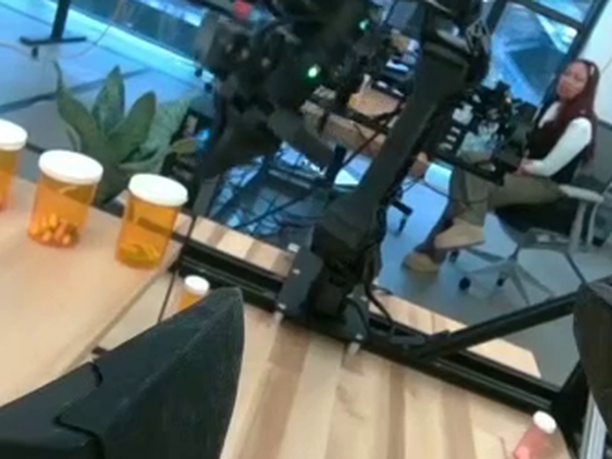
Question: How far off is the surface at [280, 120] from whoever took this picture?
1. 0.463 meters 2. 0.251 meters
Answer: 1

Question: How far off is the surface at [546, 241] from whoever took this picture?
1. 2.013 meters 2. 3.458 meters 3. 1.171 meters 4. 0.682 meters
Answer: 2

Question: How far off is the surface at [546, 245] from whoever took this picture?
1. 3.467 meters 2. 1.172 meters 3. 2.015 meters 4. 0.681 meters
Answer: 1

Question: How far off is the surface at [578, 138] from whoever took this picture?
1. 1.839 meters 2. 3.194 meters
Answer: 2

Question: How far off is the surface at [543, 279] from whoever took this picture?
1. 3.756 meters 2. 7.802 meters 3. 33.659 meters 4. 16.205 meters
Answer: 1

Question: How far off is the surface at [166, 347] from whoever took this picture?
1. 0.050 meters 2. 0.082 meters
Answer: 2

